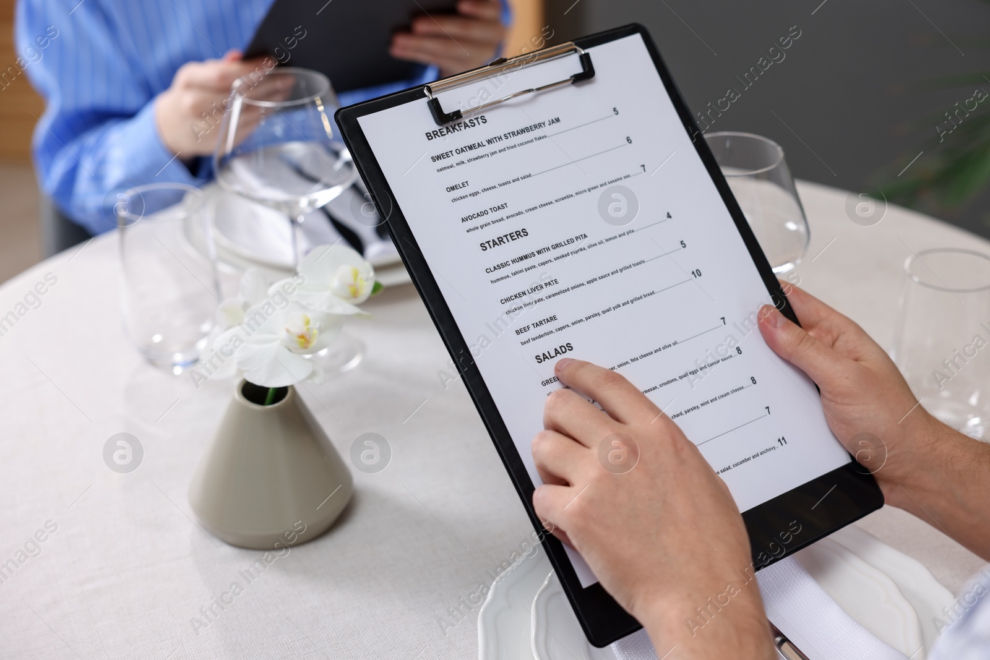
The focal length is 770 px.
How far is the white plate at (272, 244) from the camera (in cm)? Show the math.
Endpoints: (213, 234), (397, 252)
Real span: about 22.1 cm
Span in the image = sqrt((397 - 213)^2 + (252 - 234)^2) = 185 px
Distance = focal length * real span / span in the image = 770 * 22.1 / 185 = 92.0 cm
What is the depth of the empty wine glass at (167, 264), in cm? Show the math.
Endpoints: (158, 182), (171, 369)
Real span: about 19.9 cm
Span in the image = sqrt((171 - 158)^2 + (369 - 182)^2) = 187 px
Distance = focal length * real span / span in the image = 770 * 19.9 / 187 = 81.9 cm
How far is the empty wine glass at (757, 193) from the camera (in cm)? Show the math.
Endpoints: (725, 131), (794, 267)
Real span: about 14.1 cm
Span in the image = sqrt((794 - 725)^2 + (267 - 131)^2) = 153 px
Distance = focal length * real span / span in the image = 770 * 14.1 / 153 = 71.0 cm
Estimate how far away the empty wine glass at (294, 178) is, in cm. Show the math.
Endpoints: (295, 68), (295, 265)
Real span: about 21.9 cm
Span in the image = 265 - 68 = 197 px
Distance = focal length * real span / span in the image = 770 * 21.9 / 197 = 85.6 cm
